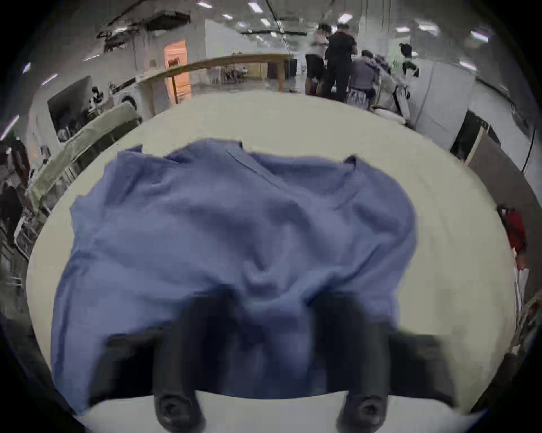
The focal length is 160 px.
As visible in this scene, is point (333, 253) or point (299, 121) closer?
point (333, 253)

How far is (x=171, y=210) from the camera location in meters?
0.17

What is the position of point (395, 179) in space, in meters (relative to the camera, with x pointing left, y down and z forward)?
(-0.201, -0.060, 0.205)

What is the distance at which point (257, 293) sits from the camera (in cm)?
12.7

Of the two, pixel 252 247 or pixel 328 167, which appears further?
pixel 328 167

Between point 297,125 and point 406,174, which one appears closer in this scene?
point 406,174

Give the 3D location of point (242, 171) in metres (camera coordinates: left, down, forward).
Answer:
(0.035, -0.056, 0.188)

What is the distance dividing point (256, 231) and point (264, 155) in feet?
0.38

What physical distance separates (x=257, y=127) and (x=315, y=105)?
36.8 centimetres

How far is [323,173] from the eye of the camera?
20.4cm

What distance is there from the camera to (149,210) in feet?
0.56

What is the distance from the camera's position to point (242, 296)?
0.410 feet

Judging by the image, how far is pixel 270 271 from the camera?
0.445 feet

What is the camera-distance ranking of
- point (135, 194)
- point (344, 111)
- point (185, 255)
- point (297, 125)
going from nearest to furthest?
point (185, 255) < point (135, 194) < point (297, 125) < point (344, 111)

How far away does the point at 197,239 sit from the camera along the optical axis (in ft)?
0.50

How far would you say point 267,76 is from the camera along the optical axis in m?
5.17

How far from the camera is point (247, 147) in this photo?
23.9cm

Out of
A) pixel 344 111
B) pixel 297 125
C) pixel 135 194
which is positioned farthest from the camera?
pixel 344 111

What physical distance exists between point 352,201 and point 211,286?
18.1 centimetres

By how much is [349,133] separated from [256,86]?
5245mm

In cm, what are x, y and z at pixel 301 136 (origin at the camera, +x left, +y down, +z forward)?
(-5.7, -15.3, 27.5)

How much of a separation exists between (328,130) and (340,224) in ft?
0.85

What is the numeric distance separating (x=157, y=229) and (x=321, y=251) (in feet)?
0.59
